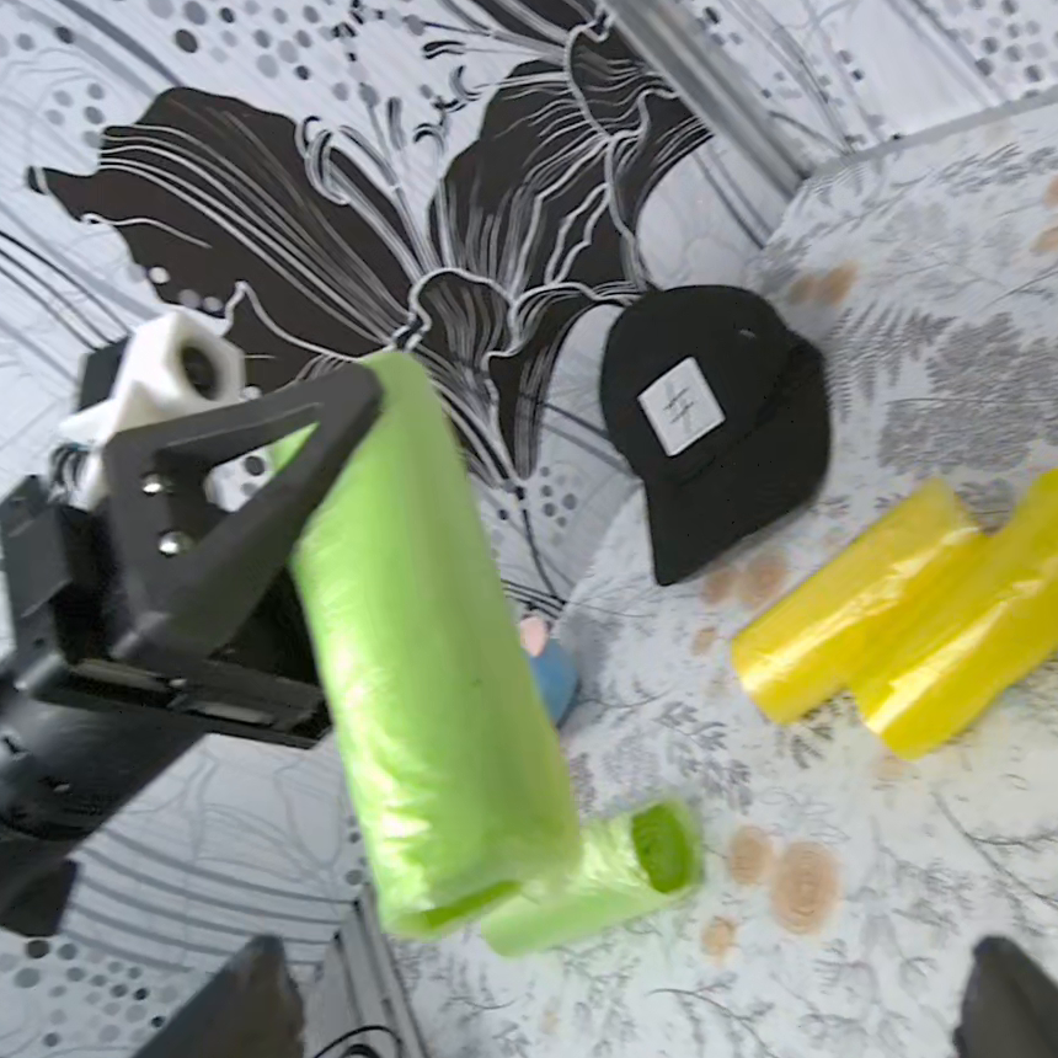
What distance is the black cap from the camera at (centimeters)?
=> 57.7
I'm wondering whether the black cap is less wide than 8.1 centimeters.
=> No
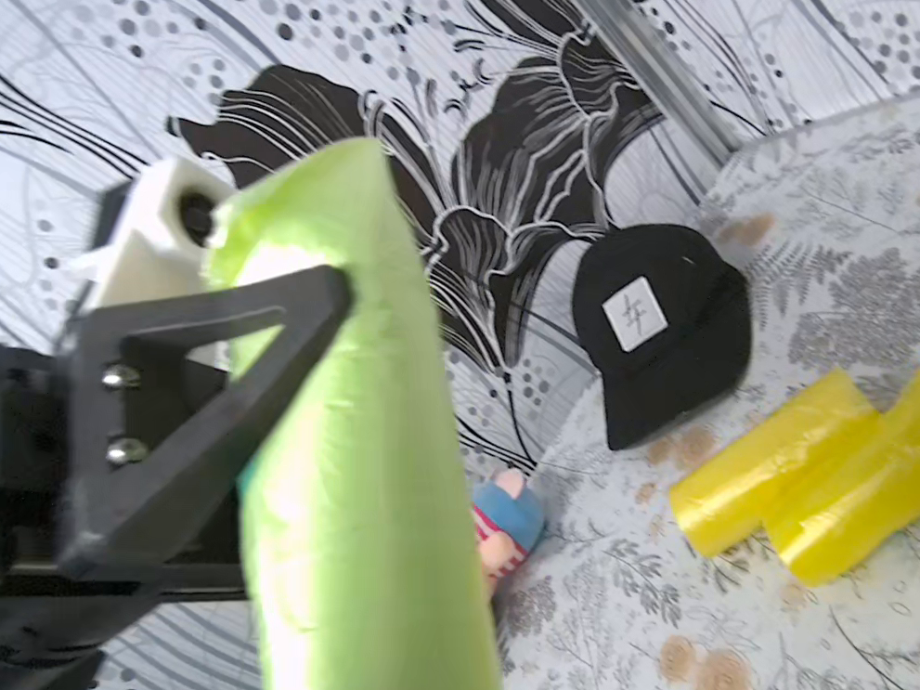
What distance is the black cap from the camera at (centimeters)?
=> 56.6
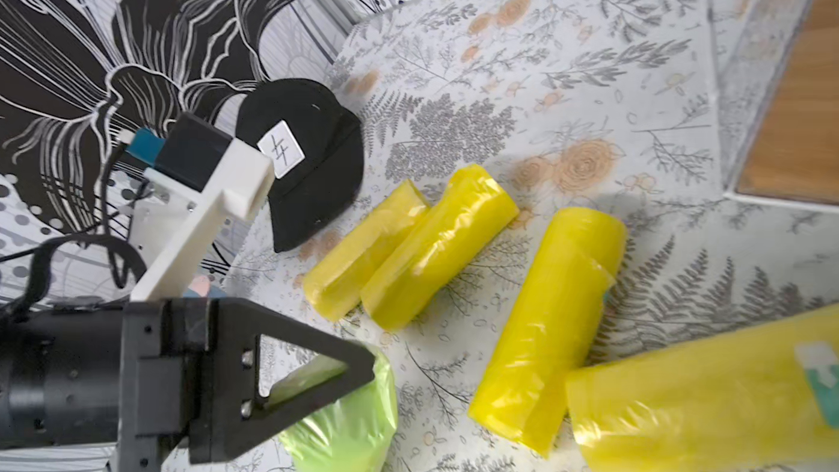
What distance is the yellow roll near [547, 336] from the camera at (centimeters)?
=> 22.2
